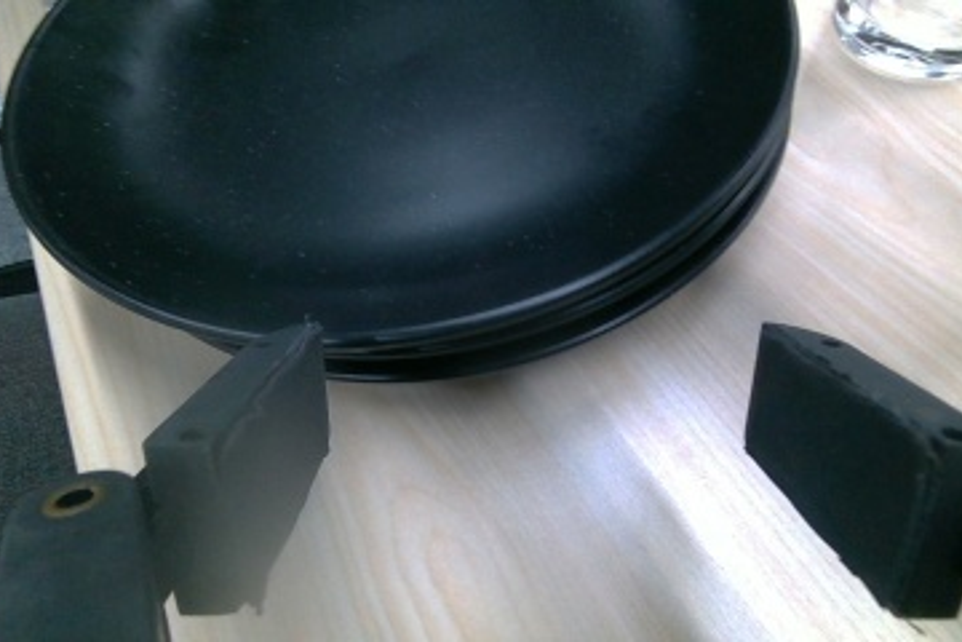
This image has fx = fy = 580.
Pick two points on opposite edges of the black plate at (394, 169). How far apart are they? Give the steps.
True size ≈ 18.6 cm
Edges: (9, 179), (746, 179)
Apparent size = 746 − 9 = 737 px
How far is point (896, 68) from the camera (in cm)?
19.3
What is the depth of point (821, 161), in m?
0.181
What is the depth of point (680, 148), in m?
0.156
